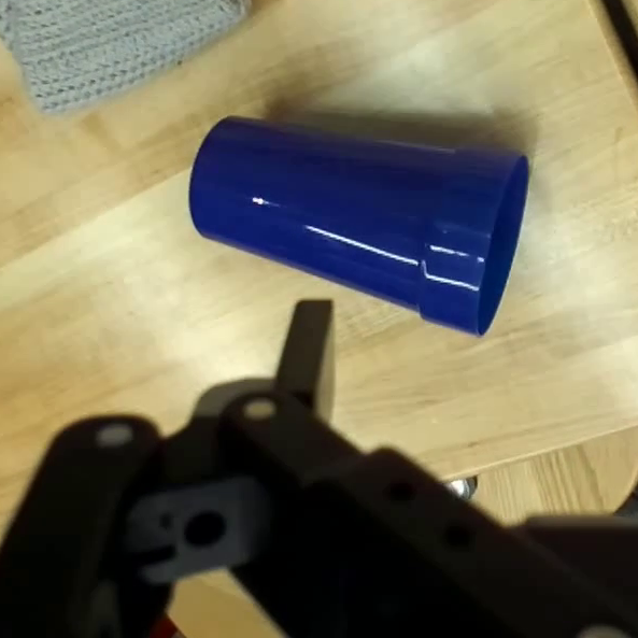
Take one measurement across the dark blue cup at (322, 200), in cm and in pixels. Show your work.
True size ≈ 16.4 cm
Endpoints: (194, 168), (514, 248)
Size in the image = √((514 − 194)² + (248 − 168)²) = 330 px
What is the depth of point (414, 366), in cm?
44.9
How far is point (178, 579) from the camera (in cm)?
11.3
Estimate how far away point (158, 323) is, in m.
0.490
